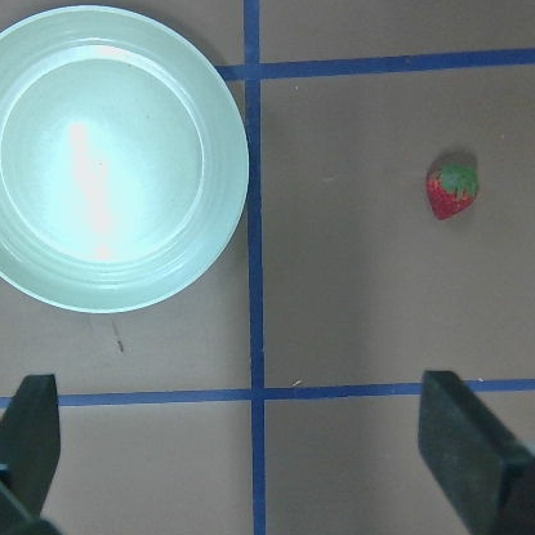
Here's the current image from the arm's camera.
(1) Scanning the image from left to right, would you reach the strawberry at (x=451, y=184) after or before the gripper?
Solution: After.
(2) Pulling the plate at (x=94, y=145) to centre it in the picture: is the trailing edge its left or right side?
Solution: Left.
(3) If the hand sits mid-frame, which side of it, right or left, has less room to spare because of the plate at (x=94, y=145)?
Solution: Left.
